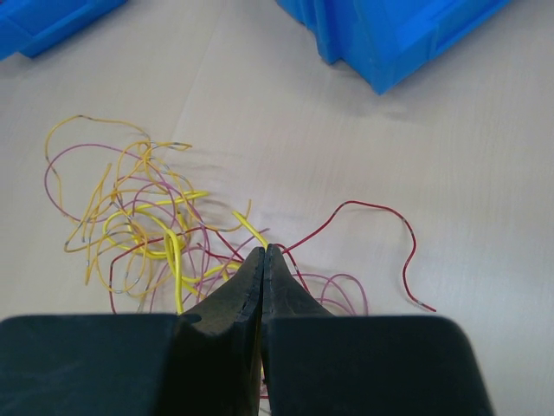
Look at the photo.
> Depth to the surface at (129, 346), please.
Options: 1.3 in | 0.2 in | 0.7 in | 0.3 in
1.3 in
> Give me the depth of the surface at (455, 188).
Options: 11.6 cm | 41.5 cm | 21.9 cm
21.9 cm
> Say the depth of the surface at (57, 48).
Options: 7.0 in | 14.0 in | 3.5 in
14.0 in
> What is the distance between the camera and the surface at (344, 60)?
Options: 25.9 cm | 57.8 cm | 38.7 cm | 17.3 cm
25.9 cm
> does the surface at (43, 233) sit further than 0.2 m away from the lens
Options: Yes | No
Yes
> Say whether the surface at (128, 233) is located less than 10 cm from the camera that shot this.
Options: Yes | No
No
